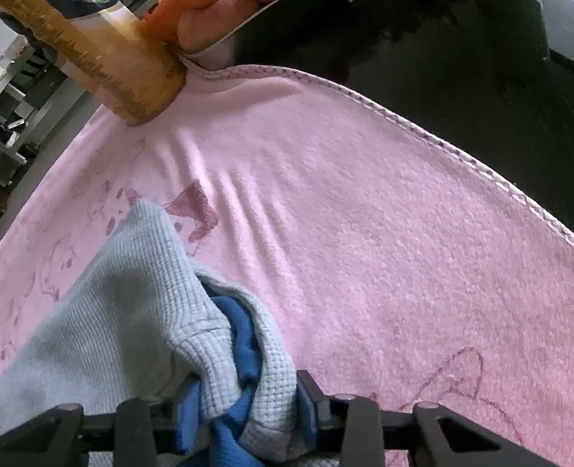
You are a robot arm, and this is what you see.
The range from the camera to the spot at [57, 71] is 179.9 cm.
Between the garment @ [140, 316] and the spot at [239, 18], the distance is 26.5 cm.
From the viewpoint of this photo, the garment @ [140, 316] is 16.7 cm away.
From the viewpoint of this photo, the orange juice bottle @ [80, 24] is 27.3 cm away.
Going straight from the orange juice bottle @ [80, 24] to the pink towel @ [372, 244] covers 31.4 cm.
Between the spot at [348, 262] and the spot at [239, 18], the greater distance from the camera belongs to the spot at [239, 18].
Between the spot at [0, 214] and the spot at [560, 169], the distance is 253.4 cm.
